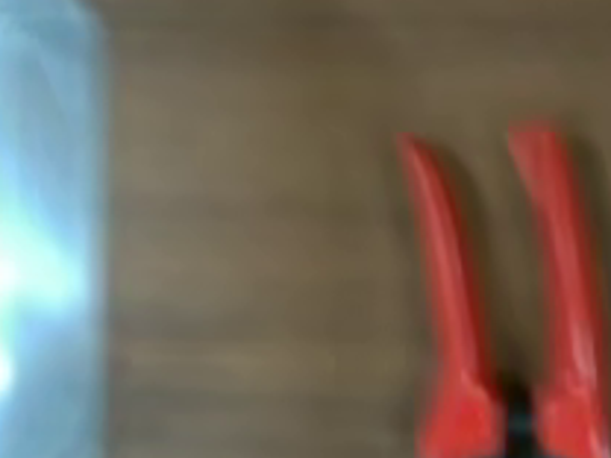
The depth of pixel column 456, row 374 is 26.2 cm.
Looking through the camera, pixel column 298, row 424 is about 28.3 cm away.
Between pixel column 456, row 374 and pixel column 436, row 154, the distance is 6.5 cm.
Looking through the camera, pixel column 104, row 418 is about 29.3 cm away.
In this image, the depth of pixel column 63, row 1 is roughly 30.4 cm.
